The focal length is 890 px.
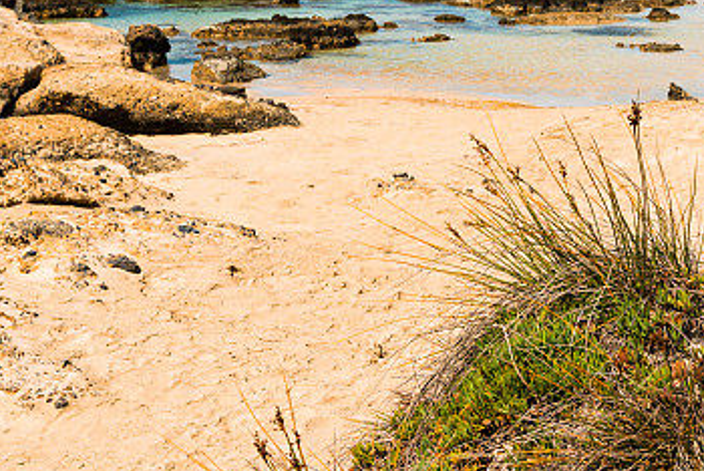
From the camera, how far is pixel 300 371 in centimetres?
506

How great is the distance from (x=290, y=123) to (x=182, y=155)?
2159mm

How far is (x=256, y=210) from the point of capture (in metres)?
8.08

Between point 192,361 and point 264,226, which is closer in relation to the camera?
point 192,361

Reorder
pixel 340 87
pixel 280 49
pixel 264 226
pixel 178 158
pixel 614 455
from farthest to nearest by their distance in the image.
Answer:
1. pixel 280 49
2. pixel 340 87
3. pixel 178 158
4. pixel 264 226
5. pixel 614 455

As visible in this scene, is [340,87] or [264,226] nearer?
[264,226]

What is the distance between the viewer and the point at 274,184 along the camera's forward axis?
895cm

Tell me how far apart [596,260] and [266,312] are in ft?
8.93

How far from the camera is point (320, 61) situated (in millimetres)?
19650

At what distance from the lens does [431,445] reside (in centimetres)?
355

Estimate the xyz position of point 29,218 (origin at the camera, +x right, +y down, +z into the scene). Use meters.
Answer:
(-2.50, -0.15, 6.91)

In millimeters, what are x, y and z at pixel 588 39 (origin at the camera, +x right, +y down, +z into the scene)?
(5820, -4842, 21372)

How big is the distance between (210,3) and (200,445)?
30930 millimetres

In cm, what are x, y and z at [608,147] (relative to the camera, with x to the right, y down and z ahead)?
(274, -95, 938)

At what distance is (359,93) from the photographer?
15541mm

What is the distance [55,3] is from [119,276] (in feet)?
83.8

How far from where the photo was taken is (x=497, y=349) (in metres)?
3.58

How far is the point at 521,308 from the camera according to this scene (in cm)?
369

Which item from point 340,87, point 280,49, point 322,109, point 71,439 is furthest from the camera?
point 280,49

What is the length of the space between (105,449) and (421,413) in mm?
1583

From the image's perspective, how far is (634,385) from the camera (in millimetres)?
3054

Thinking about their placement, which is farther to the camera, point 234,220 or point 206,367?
point 234,220

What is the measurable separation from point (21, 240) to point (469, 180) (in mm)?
4265
